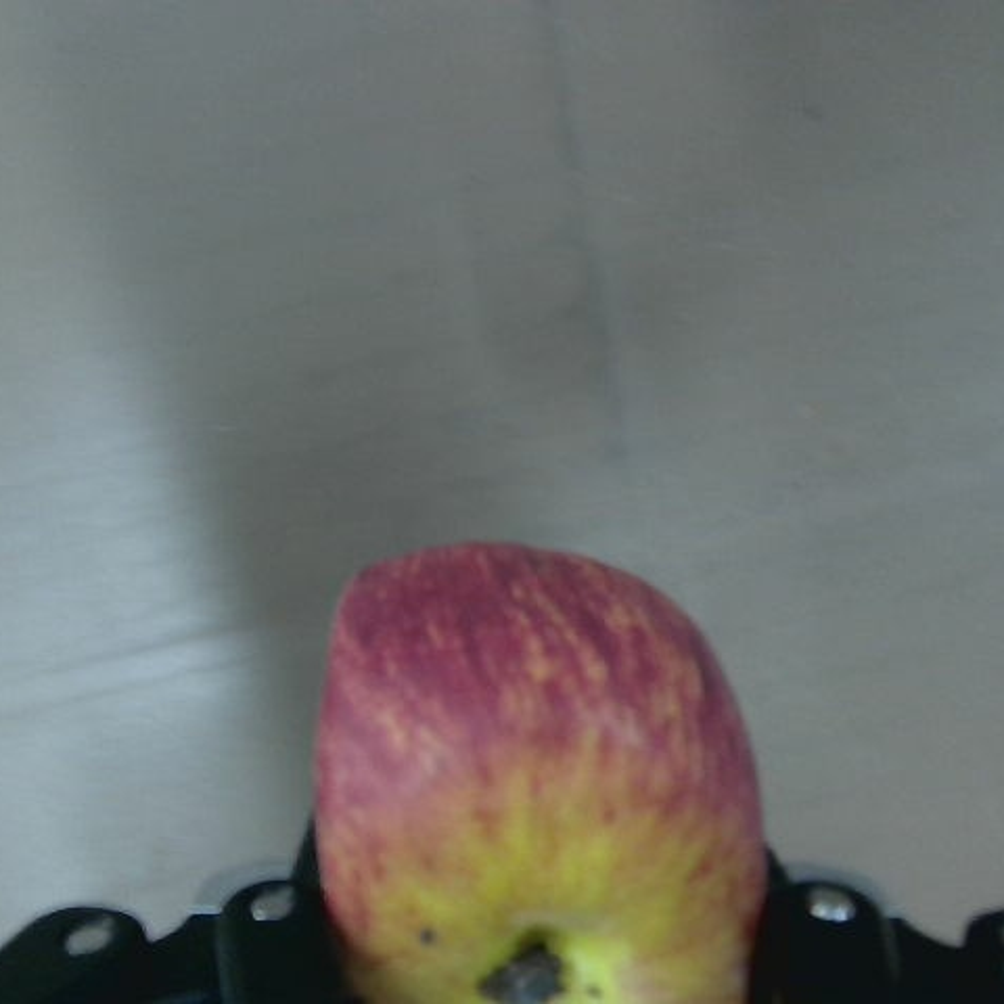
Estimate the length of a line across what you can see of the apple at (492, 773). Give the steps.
True size ≈ 5.2 cm
Edges: (316, 773), (756, 773)
Apparent size = 756 - 316 = 440 px
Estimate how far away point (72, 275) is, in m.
0.263
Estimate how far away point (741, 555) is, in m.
0.281
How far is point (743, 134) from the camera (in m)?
0.253
